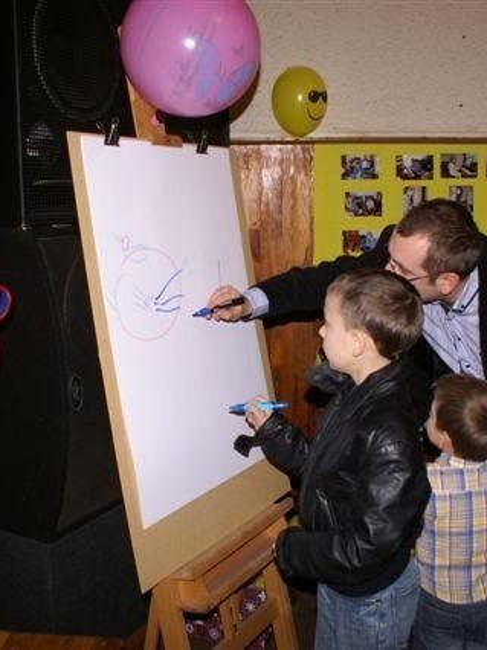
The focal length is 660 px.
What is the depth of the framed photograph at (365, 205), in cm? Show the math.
Endpoints: (344, 204), (382, 204)
Real span ≈ 17.0 cm
Span in pixels = 382 - 344 = 38 px
Depth = focal length × real span / span in pixels = 660 × 17.0 / 38 = 295.3 cm
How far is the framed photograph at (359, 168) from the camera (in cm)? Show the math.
Endpoints: (340, 167), (377, 167)
Real span ≈ 16.4 cm
Span in pixels = 377 - 340 = 37 px
Depth = focal length × real span / span in pixels = 660 × 16.4 / 37 = 292.5 cm
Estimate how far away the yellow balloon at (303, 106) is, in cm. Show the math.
Endpoints: (298, 65), (298, 139)
Real span ≈ 29.9 cm
Span in pixels = 139 - 65 = 74 px
Depth = focal length × real span / span in pixels = 660 × 29.9 / 74 = 266.7 cm
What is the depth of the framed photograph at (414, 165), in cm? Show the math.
Endpoints: (395, 167), (434, 167)
Real span ≈ 17.1 cm
Span in pixels = 434 - 395 = 39 px
Depth = focal length × real span / span in pixels = 660 × 17.1 / 39 = 289.4 cm
